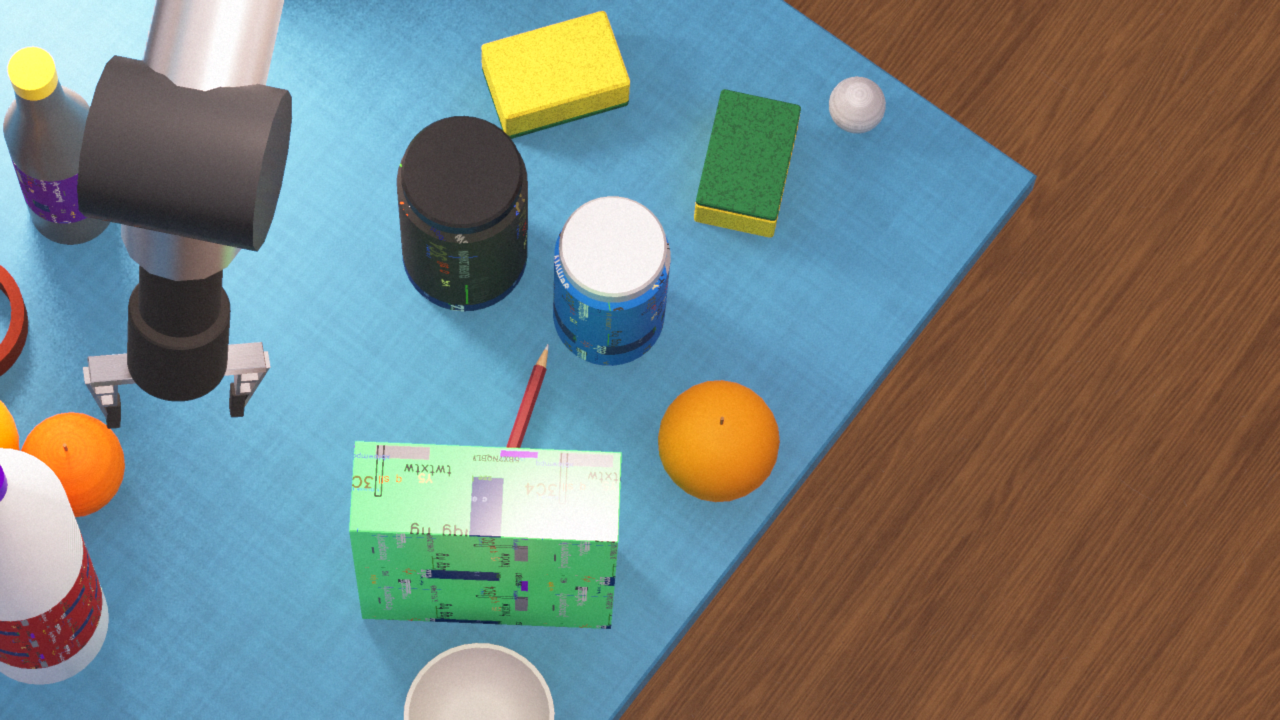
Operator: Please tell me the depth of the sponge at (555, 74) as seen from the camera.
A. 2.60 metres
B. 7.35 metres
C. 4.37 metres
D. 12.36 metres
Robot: A.
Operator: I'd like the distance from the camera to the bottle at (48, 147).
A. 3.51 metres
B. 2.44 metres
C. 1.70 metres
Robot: B.
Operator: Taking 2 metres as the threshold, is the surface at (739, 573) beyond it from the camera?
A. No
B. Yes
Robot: B.
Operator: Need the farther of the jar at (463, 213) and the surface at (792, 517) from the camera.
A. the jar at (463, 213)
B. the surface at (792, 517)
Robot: B.
